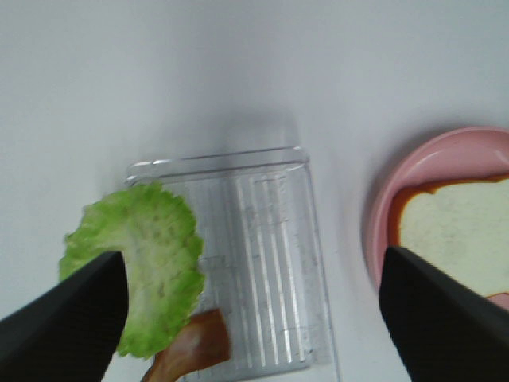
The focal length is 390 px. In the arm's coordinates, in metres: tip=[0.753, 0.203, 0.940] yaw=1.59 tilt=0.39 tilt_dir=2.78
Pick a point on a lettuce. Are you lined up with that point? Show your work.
Lettuce: pixel (147, 223)
Spot straight below the gripper: (209, 209)
Gap right in the image ≈ -0.046 m
Gap up in the image ≈ -0.005 m
Image right, in the arm's axes = (cos(yaw), sin(yaw)) = (cos(1.59), sin(1.59)) = (-0.019, 1.000)
Image up, in the arm's axes = (-sin(yaw), cos(yaw)) = (-1.000, -0.019)
Move = gap right × image right + gap up × image up = -0.046 × (-0.019, 1.000) + (-0.005) × (-1.000, -0.019) = (0.006, -0.046) m
Goal = tip + move = (0.753, 0.203) + (0.006, -0.046) = (0.759, 0.157) m
Length of the move = √(0.006² + (-0.046)²) = 0.046 m
Lined up (within 0.02 m)? 0.046 ≥ 0.02, so no
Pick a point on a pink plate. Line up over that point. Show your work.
Pink plate: pixel (464, 153)
Spot straight below the gripper: (209, 209)
Gap right in the image ≈ 0.224 m
Gap up in the image ≈ 0.052 m
Image right, in the arm's axes = (cos(yaw), sin(yaw)) = (cos(1.59), sin(1.59)) = (-0.019, 1.000)
Image up, in the arm's axes = (-sin(yaw), cos(yaw)) = (-1.000, -0.019)
Move = gap right × image right + gap up × image up = 0.224 × (-0.019, 1.000) + 0.052 × (-1.000, -0.019) = (-0.056, 0.223) m
Goal = tip + move = (0.753, 0.203) + (-0.056, 0.223) = (0.697, 0.426) m
Length of the move = √((-0.056)² + 0.223²) = 0.230 m
Lined up already (within 0.02 m)? 0.230 ≥ 0.02, so no
